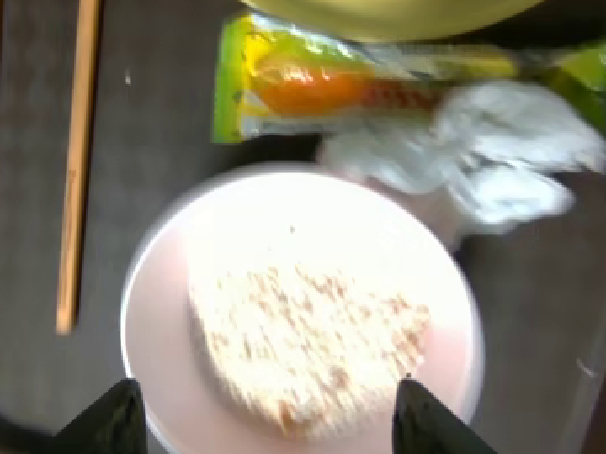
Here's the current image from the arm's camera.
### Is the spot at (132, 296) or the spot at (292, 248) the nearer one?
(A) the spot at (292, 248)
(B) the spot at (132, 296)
B

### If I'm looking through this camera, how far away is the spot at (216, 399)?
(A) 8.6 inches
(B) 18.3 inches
A

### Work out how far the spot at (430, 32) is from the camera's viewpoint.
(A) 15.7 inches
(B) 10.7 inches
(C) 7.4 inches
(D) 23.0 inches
C

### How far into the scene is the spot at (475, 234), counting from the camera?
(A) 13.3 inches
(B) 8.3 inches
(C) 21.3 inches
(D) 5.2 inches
B

